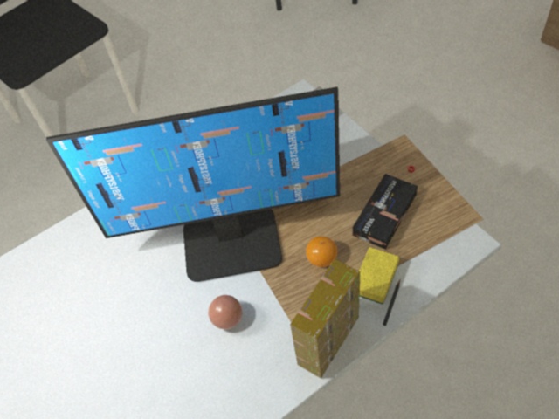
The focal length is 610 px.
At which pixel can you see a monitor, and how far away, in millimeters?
[210, 175], 1202 millimeters

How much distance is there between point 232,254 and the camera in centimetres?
139.1

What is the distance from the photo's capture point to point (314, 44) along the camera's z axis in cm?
288.2

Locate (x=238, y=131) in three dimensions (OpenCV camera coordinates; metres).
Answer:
(-0.076, -0.143, 1.113)

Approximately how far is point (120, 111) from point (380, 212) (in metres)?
1.71

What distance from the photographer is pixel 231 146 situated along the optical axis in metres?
1.14

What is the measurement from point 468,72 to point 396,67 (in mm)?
317

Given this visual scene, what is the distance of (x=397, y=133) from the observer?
8.232ft

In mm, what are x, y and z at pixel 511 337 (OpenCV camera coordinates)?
(757, 418, 1959)

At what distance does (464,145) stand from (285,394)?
1.57m

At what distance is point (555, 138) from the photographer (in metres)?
2.42

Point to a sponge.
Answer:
[377, 274]

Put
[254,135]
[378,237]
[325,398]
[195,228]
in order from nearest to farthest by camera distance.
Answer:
[254,135] < [378,237] < [195,228] < [325,398]

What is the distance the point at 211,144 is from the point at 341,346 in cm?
49.3

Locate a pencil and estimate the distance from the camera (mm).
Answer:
[391,303], 1288 mm

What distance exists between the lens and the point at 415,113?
256.8 centimetres

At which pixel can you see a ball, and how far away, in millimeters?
(224,312), 1245 millimeters

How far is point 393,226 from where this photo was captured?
136.3 centimetres

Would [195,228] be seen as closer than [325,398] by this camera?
Yes

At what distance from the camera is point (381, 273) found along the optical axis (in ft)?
4.26
